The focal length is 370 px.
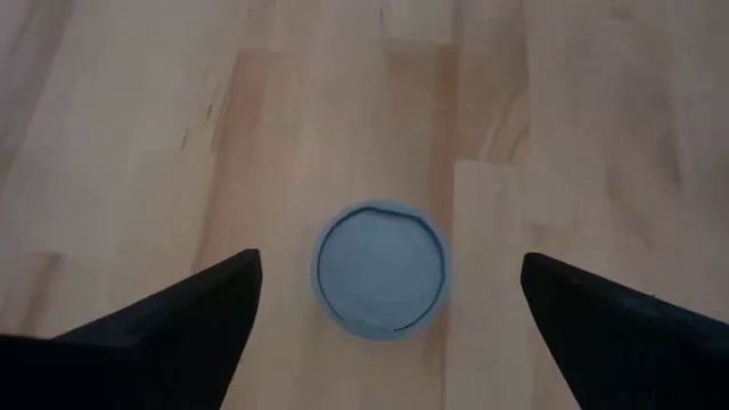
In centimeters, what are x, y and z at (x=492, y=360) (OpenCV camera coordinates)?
(6.7, 8.1, 19.6)

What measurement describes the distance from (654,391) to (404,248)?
0.12 meters

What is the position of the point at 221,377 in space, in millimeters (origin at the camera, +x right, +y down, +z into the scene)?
(-33, 38, 83)

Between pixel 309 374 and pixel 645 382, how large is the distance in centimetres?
15.6

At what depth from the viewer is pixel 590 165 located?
0.23m

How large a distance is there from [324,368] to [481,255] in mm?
105

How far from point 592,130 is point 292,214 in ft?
0.64

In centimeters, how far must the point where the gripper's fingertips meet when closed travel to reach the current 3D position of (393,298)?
6.8

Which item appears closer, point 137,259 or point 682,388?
point 682,388

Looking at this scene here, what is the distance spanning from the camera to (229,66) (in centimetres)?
22.8

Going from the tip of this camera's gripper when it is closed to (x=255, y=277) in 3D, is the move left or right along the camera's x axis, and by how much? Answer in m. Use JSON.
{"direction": "left", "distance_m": 0.040}

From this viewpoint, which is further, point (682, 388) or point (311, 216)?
point (311, 216)

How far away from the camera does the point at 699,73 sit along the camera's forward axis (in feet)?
0.81

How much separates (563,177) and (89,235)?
274 mm

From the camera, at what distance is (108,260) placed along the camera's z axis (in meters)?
0.20

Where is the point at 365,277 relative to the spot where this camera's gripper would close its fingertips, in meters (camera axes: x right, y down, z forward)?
(-0.011, 0.013, 0.065)

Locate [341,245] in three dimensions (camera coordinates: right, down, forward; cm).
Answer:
(-1.3, 1.7, 17.7)

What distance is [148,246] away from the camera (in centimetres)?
20.0

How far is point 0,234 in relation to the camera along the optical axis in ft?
0.65

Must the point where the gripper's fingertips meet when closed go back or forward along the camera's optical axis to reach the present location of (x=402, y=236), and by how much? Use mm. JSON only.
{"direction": "forward", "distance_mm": 68}

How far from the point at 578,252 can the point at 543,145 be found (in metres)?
0.07

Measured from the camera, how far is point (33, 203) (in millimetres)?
202

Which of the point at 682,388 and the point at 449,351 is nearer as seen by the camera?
the point at 682,388

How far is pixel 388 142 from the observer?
0.727 feet

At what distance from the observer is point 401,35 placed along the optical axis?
0.24m

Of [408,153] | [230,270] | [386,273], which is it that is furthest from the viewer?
[408,153]

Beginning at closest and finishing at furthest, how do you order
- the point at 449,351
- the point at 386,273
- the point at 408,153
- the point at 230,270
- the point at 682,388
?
the point at 682,388 < the point at 230,270 < the point at 386,273 < the point at 449,351 < the point at 408,153
